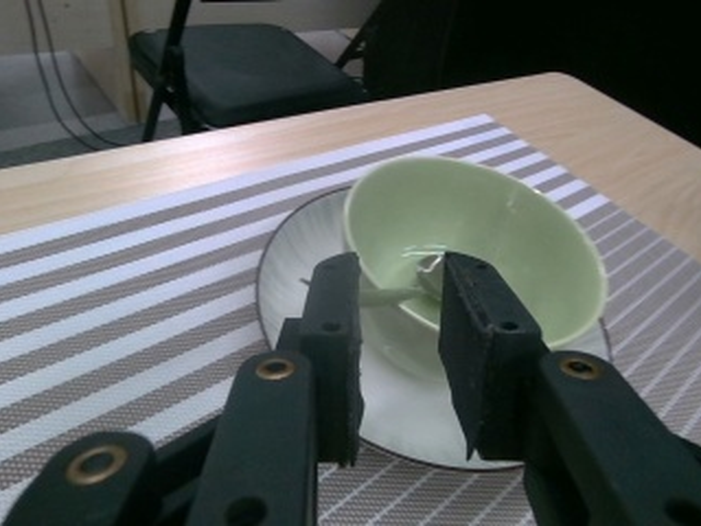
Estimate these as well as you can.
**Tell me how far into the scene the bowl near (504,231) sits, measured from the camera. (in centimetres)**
It's roughly 25.9 centimetres from the lens.

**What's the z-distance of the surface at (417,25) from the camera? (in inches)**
About 57.0 inches from the camera.

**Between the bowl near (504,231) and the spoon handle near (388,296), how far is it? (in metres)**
~0.112 metres

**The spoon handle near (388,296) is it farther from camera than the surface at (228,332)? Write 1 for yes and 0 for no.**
0

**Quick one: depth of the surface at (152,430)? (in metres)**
Estimated at 0.199 metres.

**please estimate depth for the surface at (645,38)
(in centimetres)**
It's about 103.7 centimetres away.

